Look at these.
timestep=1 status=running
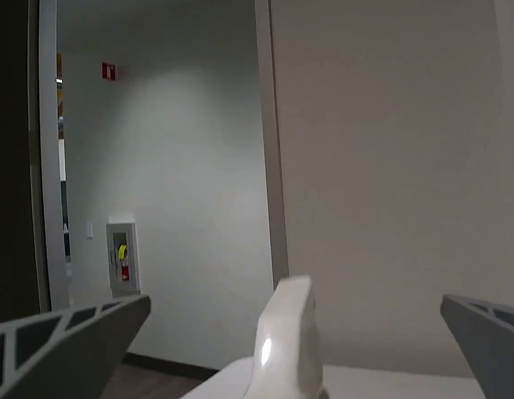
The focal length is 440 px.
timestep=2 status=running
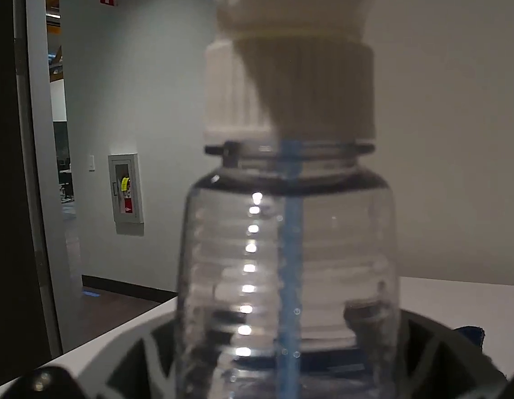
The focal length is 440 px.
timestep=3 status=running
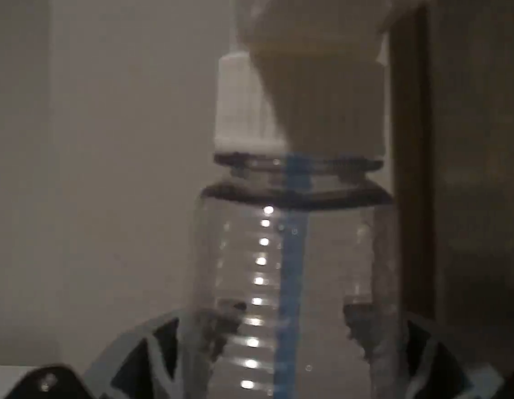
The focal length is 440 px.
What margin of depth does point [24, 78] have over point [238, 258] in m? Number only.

0.53

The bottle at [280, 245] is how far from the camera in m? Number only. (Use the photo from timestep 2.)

0.09

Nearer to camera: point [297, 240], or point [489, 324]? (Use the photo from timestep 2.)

point [297, 240]

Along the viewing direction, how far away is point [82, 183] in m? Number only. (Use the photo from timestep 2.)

3.72

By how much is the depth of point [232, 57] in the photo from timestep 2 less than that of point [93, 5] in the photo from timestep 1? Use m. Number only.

2.92

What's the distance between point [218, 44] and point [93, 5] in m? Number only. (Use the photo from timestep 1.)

1.00

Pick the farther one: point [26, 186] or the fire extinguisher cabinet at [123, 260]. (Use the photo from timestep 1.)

fire extinguisher cabinet at [123, 260]

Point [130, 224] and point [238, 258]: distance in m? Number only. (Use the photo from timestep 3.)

0.29

